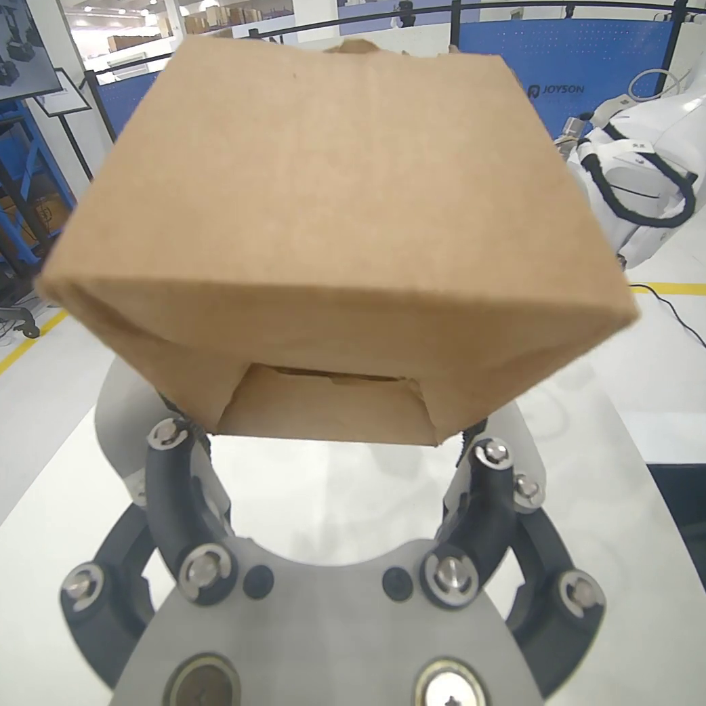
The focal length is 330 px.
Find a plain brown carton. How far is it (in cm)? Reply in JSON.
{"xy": [357, 244], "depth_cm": 4.5}
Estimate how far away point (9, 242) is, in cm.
186.0
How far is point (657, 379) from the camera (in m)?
1.060
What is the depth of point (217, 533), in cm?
6.9
